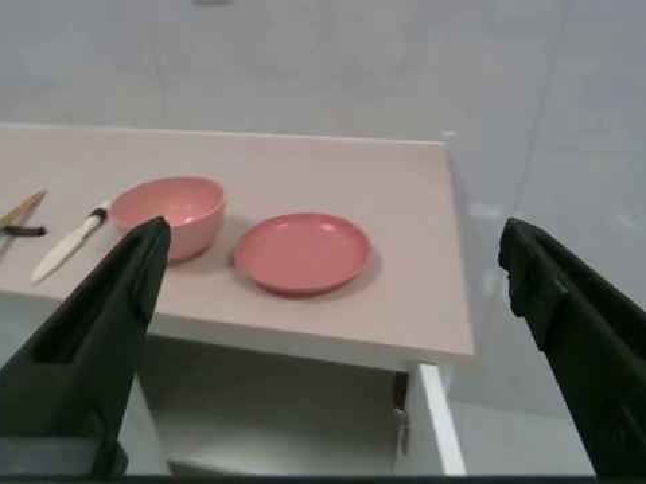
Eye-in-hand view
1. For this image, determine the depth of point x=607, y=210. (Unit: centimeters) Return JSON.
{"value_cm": 91.4}
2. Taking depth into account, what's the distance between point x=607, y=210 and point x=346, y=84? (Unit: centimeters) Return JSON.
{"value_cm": 59.7}
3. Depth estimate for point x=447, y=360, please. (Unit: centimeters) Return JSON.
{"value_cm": 41.9}
